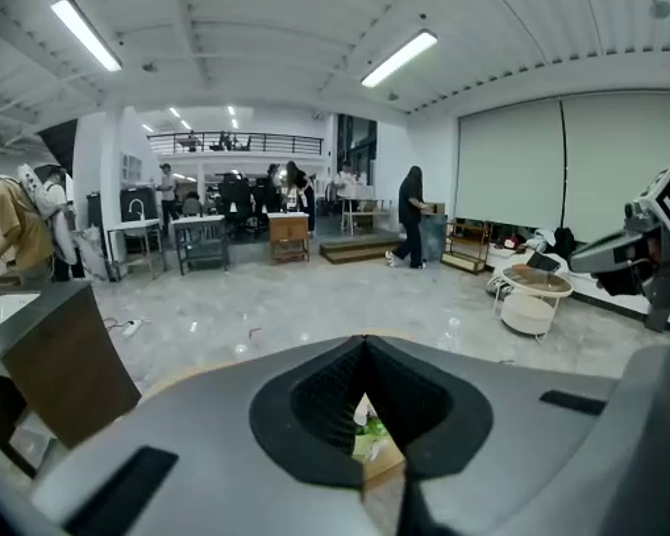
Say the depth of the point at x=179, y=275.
2.60 m
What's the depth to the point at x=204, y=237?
2.83 m
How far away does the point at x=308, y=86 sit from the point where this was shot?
2.43 m
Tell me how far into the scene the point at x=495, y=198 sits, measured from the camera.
2.34 m
